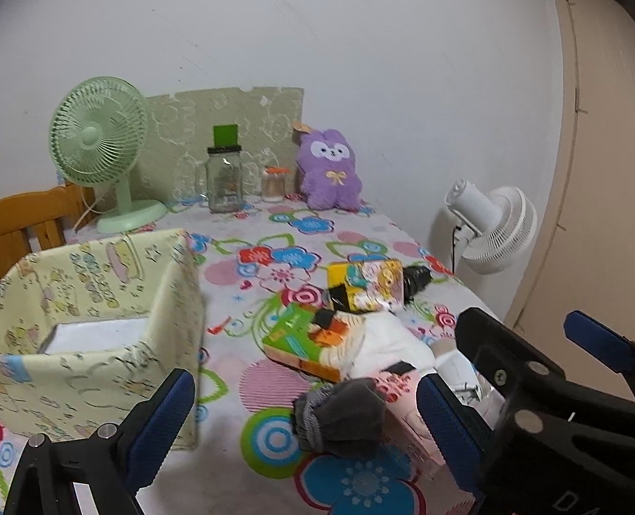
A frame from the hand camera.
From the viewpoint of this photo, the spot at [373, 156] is 74.4 cm away.
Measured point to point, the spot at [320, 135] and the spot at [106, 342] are 62.0 cm apart.
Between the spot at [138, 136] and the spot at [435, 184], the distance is 79.9 cm.
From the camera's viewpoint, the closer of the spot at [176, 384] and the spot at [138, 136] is the spot at [176, 384].
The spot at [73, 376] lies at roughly 9.1 cm from the camera.
